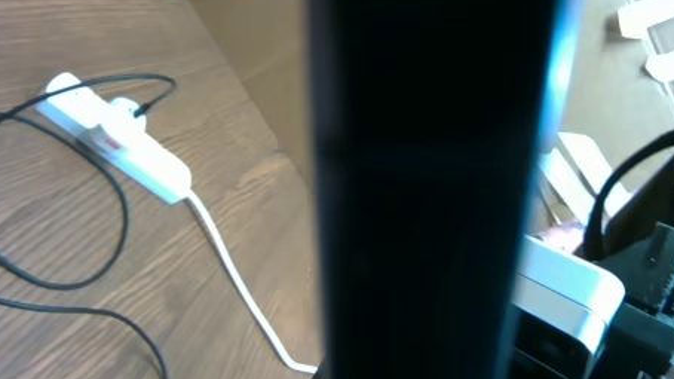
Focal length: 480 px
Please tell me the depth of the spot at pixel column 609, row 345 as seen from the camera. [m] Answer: 0.140 m
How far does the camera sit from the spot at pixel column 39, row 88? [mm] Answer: 576 mm
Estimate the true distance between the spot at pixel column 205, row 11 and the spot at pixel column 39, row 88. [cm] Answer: 51.6 cm
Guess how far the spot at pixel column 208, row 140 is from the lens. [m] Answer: 0.830 m
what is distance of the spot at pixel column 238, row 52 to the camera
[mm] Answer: 1033 mm
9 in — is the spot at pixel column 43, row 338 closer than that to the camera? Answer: Nope
